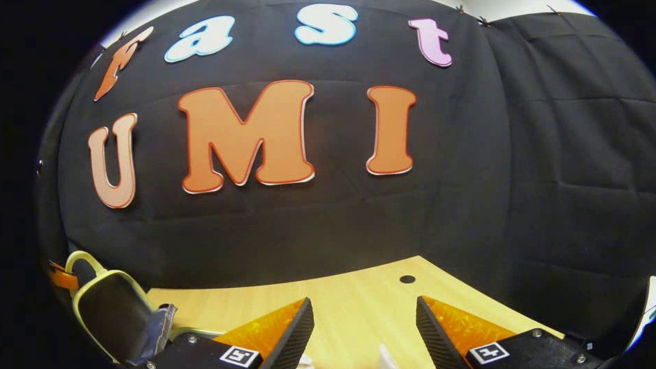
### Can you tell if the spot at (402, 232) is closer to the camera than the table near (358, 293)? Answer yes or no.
No

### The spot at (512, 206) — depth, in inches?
26.5 inches

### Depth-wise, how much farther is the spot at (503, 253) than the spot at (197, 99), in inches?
8.5 inches

